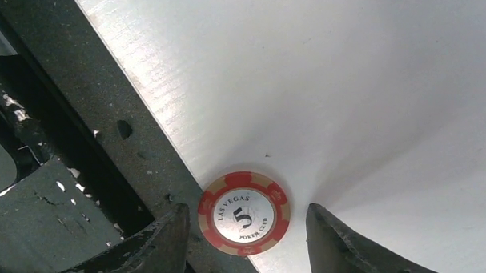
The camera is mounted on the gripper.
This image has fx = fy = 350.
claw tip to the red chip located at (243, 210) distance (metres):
0.002
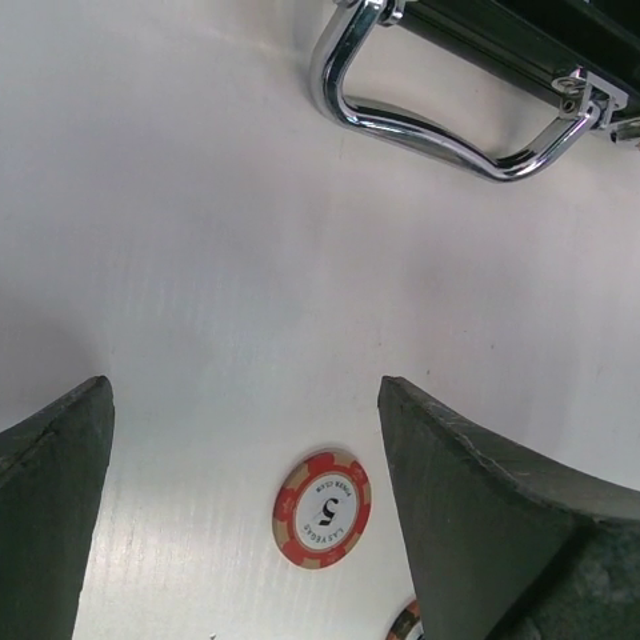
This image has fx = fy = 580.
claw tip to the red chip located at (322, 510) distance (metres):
0.069
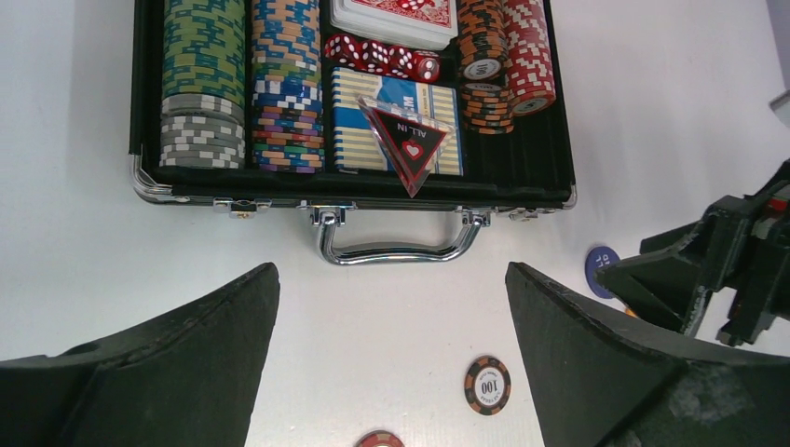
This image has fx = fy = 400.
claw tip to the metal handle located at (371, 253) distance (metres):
0.113
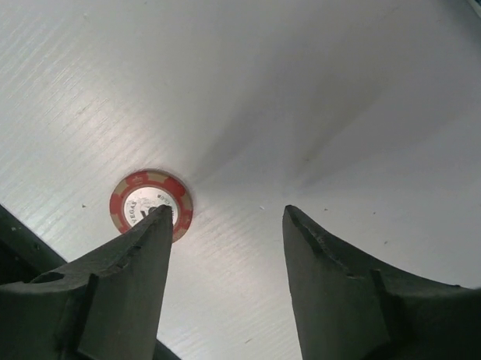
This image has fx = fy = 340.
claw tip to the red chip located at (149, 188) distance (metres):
0.040
